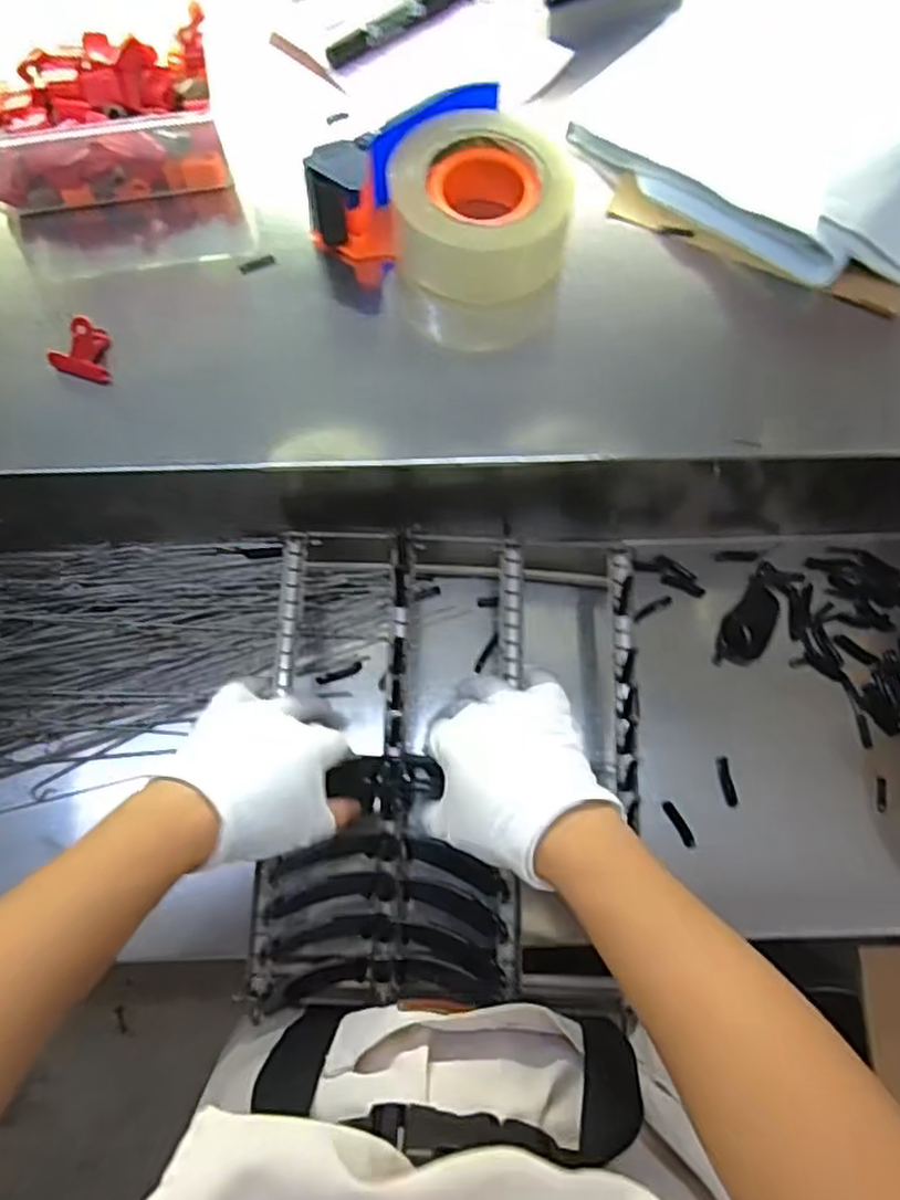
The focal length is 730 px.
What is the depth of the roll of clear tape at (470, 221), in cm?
49.7
